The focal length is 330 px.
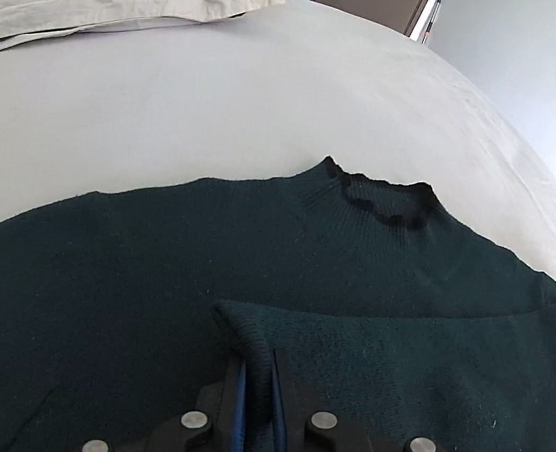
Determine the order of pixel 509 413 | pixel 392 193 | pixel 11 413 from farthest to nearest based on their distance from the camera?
pixel 392 193 > pixel 509 413 > pixel 11 413

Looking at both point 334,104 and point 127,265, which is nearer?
point 127,265

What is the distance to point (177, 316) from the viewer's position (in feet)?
0.43

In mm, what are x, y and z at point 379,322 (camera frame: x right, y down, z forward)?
(54, 49, 161)

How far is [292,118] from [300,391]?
9.96 inches

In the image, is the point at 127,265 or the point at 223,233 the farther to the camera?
the point at 223,233

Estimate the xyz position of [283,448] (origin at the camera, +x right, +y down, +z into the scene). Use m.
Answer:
(0.002, 0.055, 0.067)

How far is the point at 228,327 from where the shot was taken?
0.403 ft

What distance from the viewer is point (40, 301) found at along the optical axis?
0.11 m

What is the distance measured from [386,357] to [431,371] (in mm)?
34

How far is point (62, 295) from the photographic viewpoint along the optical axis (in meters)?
0.12

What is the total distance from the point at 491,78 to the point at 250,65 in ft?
6.29

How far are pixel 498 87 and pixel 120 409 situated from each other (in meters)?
2.15

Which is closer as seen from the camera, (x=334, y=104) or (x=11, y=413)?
(x=11, y=413)

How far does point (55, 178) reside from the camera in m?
0.17

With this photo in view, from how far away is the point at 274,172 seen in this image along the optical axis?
0.23 meters

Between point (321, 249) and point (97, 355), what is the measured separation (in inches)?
5.12

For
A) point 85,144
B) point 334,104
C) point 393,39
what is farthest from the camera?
point 393,39

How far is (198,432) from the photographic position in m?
0.07

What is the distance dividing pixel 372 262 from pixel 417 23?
9.264 ft

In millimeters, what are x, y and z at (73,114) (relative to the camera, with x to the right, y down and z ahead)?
(-167, -100, 223)

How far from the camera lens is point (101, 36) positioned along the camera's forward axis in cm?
35.3

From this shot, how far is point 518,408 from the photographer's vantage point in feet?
0.49
